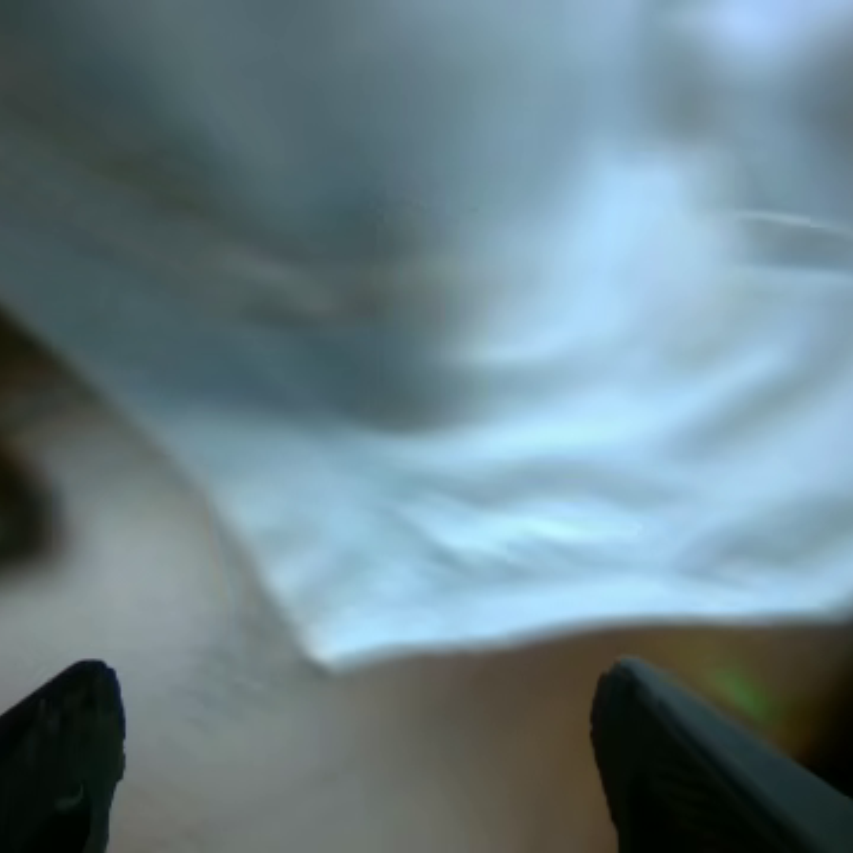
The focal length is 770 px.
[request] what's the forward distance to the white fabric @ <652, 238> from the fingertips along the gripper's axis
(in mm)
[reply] For the fingertips to be even with the white fabric @ <652, 238>, the arm must advance 75 mm.
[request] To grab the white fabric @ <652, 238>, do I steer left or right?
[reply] Aligning the TCP with the white fabric @ <652, 238> requires a shift to the right.
